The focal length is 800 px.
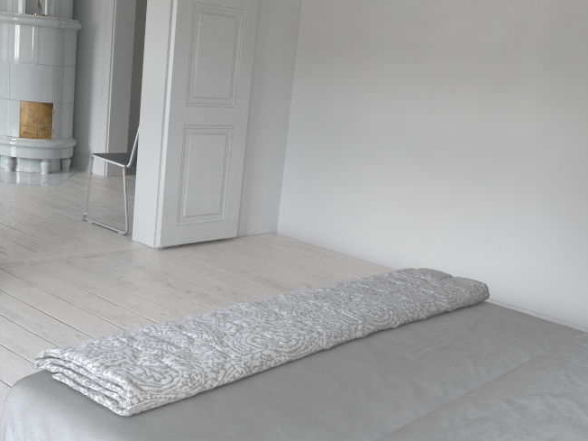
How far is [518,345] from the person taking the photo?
7.11 feet

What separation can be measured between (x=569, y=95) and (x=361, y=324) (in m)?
2.78

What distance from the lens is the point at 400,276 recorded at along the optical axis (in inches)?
102

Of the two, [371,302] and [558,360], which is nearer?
[558,360]

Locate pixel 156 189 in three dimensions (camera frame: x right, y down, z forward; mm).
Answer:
(-838, -186, 4874)

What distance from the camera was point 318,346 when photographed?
1.90m

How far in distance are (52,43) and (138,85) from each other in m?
1.59

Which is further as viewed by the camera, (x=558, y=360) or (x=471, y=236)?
(x=471, y=236)

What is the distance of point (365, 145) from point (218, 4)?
1.28 m

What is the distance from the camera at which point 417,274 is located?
2619 mm

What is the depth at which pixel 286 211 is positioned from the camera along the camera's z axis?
5714 mm

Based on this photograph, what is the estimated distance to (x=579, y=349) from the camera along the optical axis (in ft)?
6.73

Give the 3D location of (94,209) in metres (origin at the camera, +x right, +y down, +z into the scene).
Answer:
(-1.46, -0.08, 5.85)

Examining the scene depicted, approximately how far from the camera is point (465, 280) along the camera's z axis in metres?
2.61

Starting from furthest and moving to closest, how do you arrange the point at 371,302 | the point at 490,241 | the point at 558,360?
1. the point at 490,241
2. the point at 371,302
3. the point at 558,360

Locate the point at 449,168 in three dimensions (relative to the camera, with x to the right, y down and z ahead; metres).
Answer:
(0.94, -0.31, 4.82)

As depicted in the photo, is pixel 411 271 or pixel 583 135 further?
pixel 583 135

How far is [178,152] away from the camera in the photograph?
483 cm

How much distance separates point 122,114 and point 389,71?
3.09 meters

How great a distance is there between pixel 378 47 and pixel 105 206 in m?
2.38

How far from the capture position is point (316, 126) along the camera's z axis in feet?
17.9

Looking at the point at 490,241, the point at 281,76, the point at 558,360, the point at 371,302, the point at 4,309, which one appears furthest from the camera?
the point at 281,76

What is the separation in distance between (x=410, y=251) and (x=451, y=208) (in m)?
0.40
